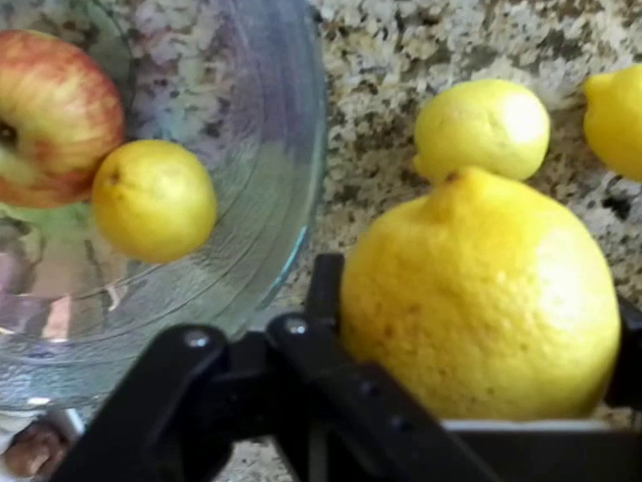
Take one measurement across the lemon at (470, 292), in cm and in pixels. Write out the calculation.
Real size ≈ 5.6 cm
Edge pixels: (341, 291), (616, 294)
Apparent size = √((616 - 341)² + (294 - 291)²) = 275 px
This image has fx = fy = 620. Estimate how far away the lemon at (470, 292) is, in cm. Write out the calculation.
Distance from the camera = focal length × real size / apparent size = 620 × 5.6 / 275 = 12.6 cm
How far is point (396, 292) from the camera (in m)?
0.12
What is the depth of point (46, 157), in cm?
27.1
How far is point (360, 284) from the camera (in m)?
0.13
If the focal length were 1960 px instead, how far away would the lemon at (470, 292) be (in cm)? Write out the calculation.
Distance from the camera = focal length × real size / apparent size = 1960 × 5.6 / 275 = 39.9 cm
